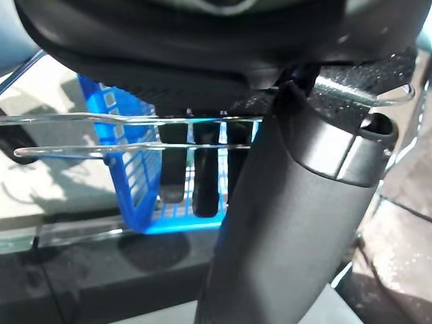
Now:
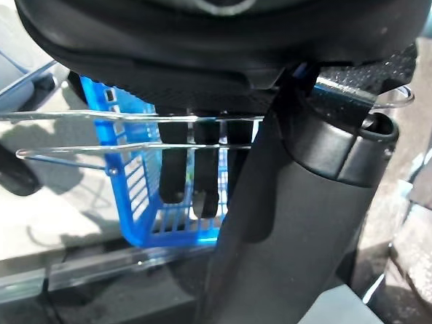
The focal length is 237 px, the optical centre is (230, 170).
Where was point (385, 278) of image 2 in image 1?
[353, 266]
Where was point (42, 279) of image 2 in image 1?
[32, 238]
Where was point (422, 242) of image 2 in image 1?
[387, 235]
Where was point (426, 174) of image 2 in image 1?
[395, 172]
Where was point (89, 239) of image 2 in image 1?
[79, 206]
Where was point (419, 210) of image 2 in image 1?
[387, 205]
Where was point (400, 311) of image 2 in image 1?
[363, 296]
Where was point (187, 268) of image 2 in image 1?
[171, 239]
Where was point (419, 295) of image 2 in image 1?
[381, 282]
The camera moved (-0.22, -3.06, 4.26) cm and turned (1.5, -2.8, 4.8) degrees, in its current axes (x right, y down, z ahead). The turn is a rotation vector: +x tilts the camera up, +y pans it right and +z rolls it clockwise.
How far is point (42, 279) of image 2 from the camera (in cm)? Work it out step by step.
Match in image 1: (32, 238)
Lens distortion: small
With the camera's turn undone = (32, 238) rotated by (-1.5, 2.8, -4.8) degrees = (56, 257)
Shift in y = 257 − 279 = -22 px
Pixels from centre = 257 − 170 = 87 px
Depth = (focal length × move down − pixels from centre × move ahead) ÷ shift = (237 × (-3.06) − 87 × 4.26) ÷ (-22) = (-725.22 − 370.62) ÷ (-22) = -1095.84 ÷ (-22) = 49.8 cm
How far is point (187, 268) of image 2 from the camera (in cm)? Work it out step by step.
Match in image 1: (171, 239)
Lens distortion: small
With the camera's turn undone = (171, 239) rotated by (-1.5, 2.8, -4.8) degrees = (189, 249)
Shift in y = 249 − 268 = -19 px
Pixels from centre = 249 − 170 = 79 px
Depth = (focal length × move down − pixels from centre × move ahead) ÷ shift = (237 × (-3.06) − 79 × 4.26) ÷ (-19) = (-725.22 − 336.54) ÷ (-19) = -1061.76 ÷ (-19) = 55.9 cm
